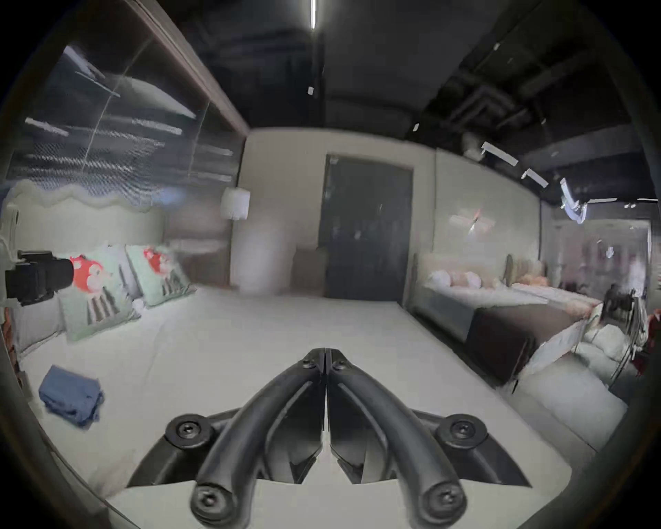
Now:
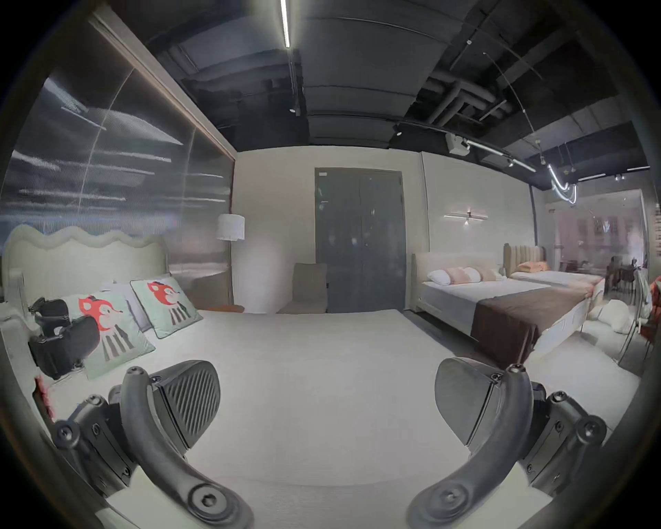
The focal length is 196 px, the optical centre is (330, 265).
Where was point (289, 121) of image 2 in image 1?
[305, 103]
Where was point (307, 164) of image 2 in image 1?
[320, 148]
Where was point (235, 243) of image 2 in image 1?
[237, 222]
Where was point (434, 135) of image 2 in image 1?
[450, 134]
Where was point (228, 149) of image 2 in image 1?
[241, 126]
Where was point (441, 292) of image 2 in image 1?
[440, 295]
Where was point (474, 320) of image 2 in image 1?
[471, 327]
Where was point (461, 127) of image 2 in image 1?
[478, 130]
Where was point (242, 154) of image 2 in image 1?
[255, 131]
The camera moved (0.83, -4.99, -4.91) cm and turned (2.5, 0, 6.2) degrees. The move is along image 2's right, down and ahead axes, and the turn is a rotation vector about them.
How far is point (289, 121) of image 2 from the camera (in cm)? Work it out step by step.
Match in image 1: (305, 103)
Lens distortion: too large to triangulate
Depth by eye: about 283.3 cm
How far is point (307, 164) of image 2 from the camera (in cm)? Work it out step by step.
Match in image 1: (320, 148)
Lens distortion: too large to triangulate
Depth by eye: about 289.3 cm
